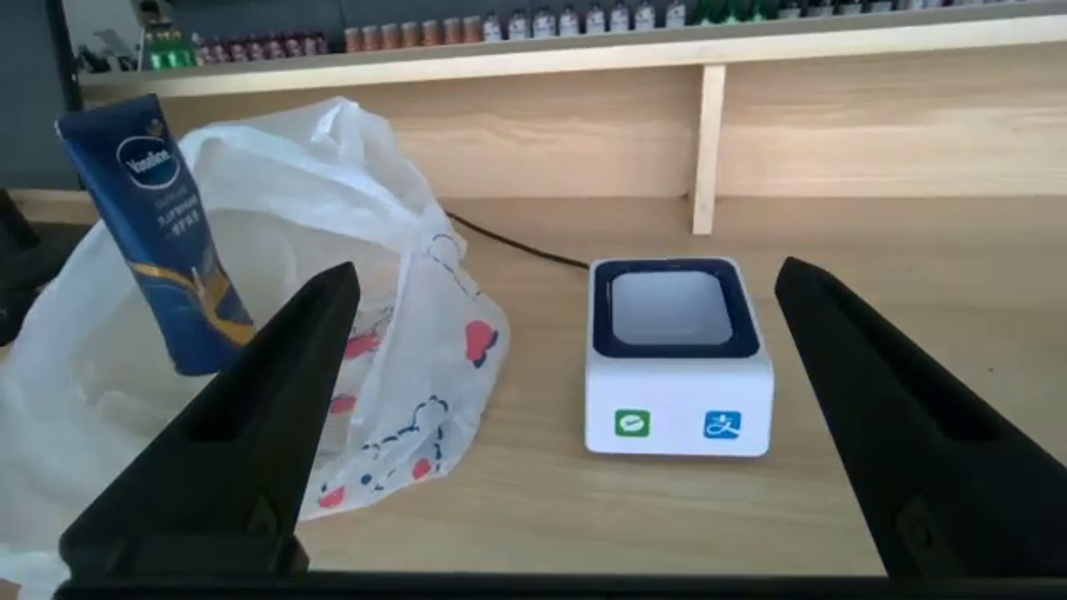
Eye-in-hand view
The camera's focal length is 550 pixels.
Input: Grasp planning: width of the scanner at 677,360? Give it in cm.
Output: 9.1 centimeters
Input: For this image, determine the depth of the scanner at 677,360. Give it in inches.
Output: 11.0 inches
